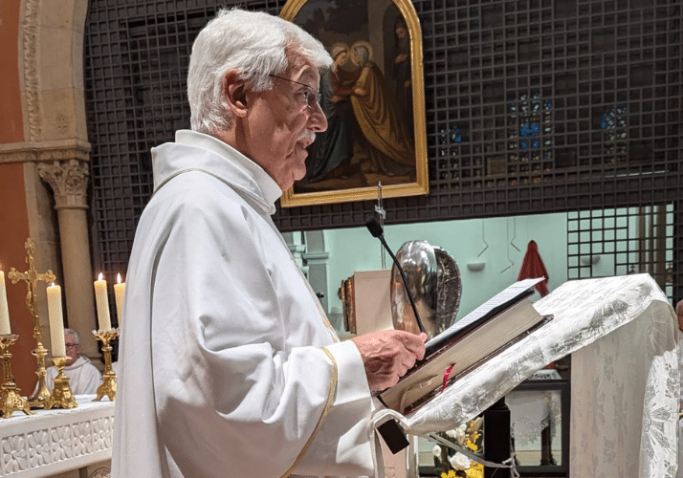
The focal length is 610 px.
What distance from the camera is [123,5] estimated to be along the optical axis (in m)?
5.14

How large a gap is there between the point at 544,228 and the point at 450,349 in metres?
8.04

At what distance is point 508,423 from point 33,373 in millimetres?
4865

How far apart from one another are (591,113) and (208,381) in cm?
427

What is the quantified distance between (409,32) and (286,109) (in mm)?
3677

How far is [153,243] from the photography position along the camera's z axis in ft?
3.34

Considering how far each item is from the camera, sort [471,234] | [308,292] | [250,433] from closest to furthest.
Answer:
[250,433] → [308,292] → [471,234]

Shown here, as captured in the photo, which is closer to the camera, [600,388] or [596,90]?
[600,388]

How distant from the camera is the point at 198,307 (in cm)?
92

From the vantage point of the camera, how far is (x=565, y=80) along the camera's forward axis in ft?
14.8

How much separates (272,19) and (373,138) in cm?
357

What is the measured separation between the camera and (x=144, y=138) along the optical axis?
5.17 meters

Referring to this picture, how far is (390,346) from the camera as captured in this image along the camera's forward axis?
1075mm

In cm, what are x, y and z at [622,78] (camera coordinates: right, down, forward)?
(204, -117, 441)

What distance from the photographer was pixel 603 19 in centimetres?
437

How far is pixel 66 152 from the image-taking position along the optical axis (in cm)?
501

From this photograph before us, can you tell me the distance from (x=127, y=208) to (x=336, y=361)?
4.58 meters

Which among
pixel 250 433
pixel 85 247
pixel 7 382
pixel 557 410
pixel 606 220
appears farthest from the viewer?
pixel 606 220

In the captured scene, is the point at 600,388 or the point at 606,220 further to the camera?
the point at 606,220

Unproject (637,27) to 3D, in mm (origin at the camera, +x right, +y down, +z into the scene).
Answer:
(2140, -1532, 4387)

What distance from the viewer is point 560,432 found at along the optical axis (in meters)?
4.29

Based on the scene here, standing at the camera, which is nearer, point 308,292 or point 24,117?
point 308,292

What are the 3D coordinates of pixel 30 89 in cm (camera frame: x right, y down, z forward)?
(-258, -124, 502)
